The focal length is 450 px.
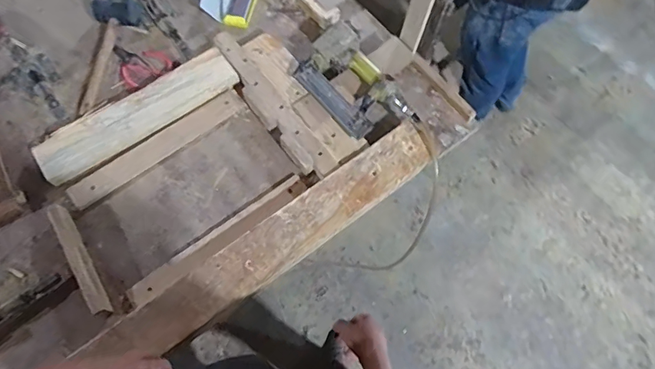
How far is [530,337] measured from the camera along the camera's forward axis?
1.481 meters

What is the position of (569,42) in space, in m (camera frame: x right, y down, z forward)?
(1.064, -0.622, 1.959)

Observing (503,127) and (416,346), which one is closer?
(416,346)

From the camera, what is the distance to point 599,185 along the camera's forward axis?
5.443 feet

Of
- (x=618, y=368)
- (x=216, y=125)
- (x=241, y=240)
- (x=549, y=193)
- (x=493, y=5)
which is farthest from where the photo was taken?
(x=549, y=193)

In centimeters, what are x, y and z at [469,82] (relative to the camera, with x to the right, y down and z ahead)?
(45.5, -32.7, 142.9)

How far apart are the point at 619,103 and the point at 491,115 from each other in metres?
0.522

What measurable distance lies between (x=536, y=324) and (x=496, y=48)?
3.009ft

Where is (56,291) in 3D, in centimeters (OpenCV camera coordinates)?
(-48.4, 19.1, 79.8)

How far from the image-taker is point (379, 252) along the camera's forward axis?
1536mm

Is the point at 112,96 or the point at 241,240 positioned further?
the point at 112,96

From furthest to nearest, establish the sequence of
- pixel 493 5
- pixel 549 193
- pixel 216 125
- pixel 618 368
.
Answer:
pixel 549 193
pixel 618 368
pixel 493 5
pixel 216 125

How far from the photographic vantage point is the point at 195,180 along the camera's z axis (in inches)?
35.38

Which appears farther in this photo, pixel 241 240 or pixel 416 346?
pixel 416 346

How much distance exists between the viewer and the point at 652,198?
162.1 centimetres

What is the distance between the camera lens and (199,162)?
0.910 meters

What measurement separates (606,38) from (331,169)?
1657mm

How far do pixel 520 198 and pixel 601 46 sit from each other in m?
0.841

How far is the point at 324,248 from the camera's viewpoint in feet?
5.031

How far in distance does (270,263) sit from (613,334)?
1285 mm

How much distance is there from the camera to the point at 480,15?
3.760ft

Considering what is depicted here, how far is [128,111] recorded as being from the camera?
0.898 meters

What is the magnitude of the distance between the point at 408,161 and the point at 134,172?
544 mm
